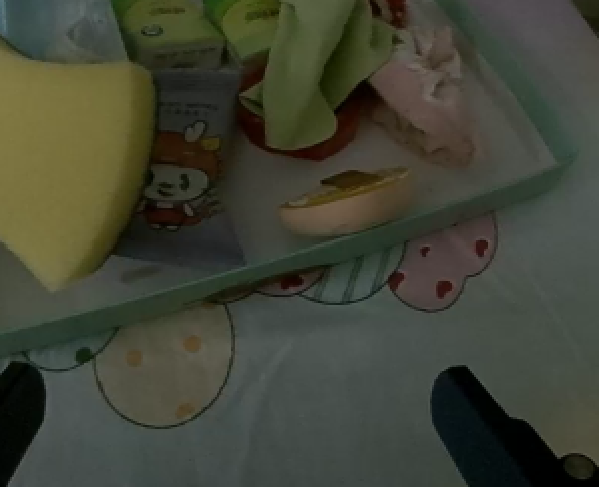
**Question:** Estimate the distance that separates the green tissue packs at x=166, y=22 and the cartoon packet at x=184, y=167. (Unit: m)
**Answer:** about 0.09 m

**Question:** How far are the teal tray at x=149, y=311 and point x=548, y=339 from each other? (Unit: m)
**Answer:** about 0.17 m

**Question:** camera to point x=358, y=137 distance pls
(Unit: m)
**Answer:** about 0.22 m

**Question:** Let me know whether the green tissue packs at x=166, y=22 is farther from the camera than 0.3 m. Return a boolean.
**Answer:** false

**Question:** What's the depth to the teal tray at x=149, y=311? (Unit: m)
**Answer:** about 0.17 m

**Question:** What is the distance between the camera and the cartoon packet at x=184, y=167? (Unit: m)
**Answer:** about 0.17 m

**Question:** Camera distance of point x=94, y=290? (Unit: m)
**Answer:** about 0.18 m

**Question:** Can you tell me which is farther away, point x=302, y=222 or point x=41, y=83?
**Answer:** point x=302, y=222

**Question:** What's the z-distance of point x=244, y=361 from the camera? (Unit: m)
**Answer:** about 0.17 m

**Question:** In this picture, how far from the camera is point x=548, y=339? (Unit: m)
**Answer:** about 0.19 m

